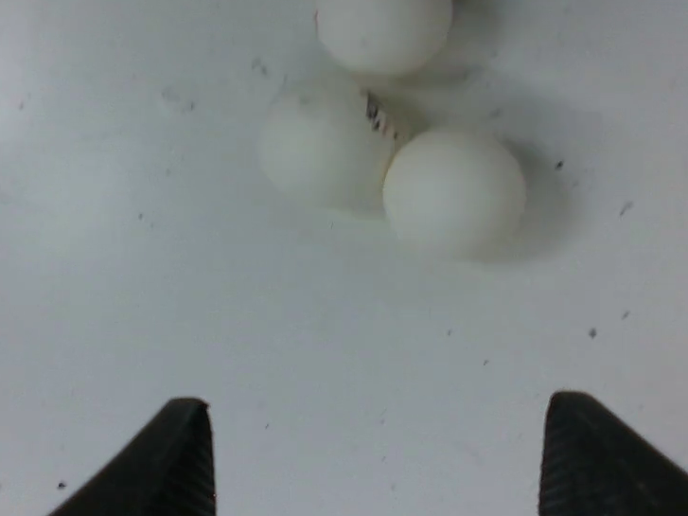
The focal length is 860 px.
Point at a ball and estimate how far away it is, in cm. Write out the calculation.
Pixel: (384, 5)
Opposite edges: (316, 12), (451, 12)
Apparent span = 451 - 316 = 135 px
Actual span: about 3.8 cm
Distance = focal length * actual span / apparent span = 860 * 3.8 / 135 = 24.2 cm
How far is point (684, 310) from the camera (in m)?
0.257
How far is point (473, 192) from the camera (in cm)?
23.2
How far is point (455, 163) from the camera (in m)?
0.234
